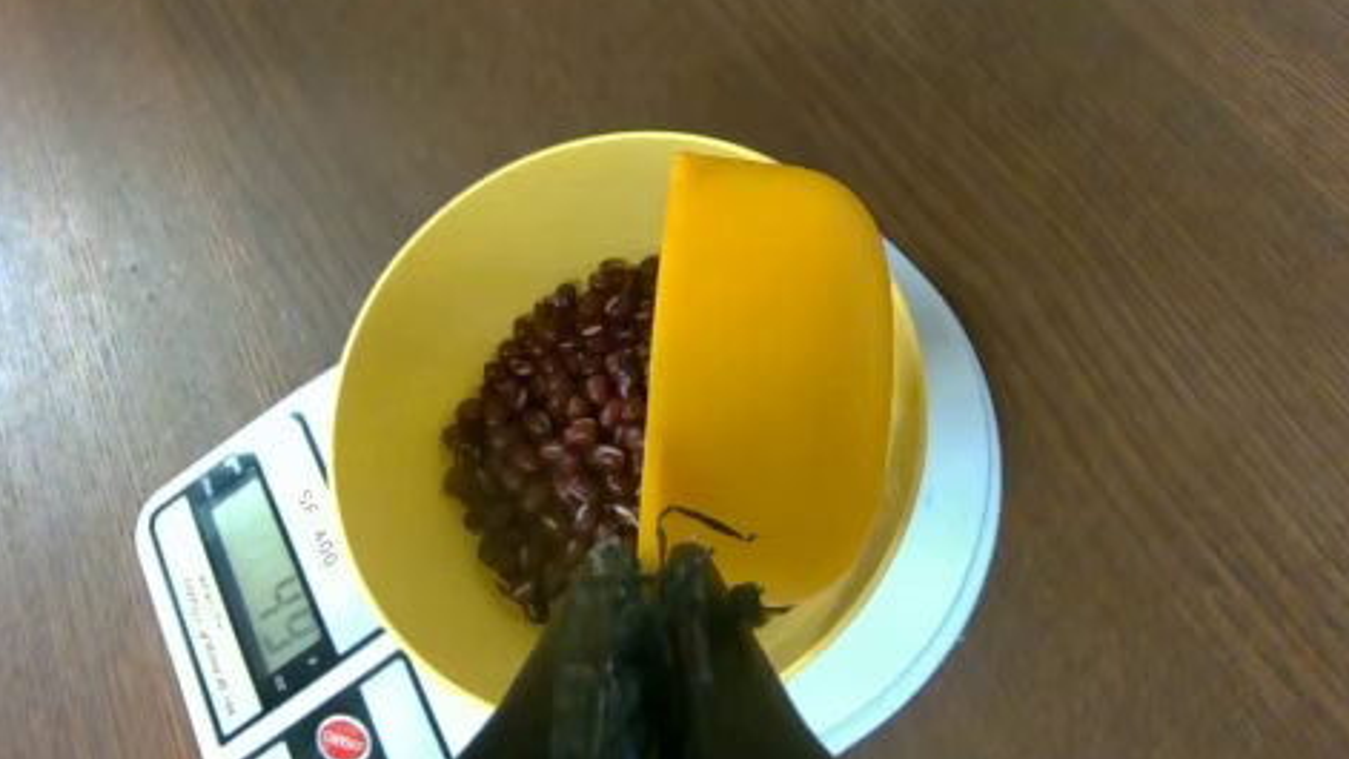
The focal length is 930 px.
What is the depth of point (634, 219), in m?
0.228
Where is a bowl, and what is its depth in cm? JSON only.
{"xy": [568, 210], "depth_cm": 22.4}
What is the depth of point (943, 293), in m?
0.266
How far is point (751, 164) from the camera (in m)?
0.122
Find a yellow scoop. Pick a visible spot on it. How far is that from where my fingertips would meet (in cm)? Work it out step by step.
Where the fingertips would meet: pixel (657, 589), depth: about 9.5 cm
Yellow scoop: pixel (771, 302), depth: about 11.0 cm
Ahead = object depth - fingertip depth = 11.0 - 9.5 = 1.5 cm
Right of the fingertips: about 1.4 cm
Down from the fingertips: about -2.8 cm
Total distance = sqrt(ahead^2 + right^2 + down^2) = sqrt(1.5^2 + 1.4^2 + (-2.8)^2) = 3.5 cm
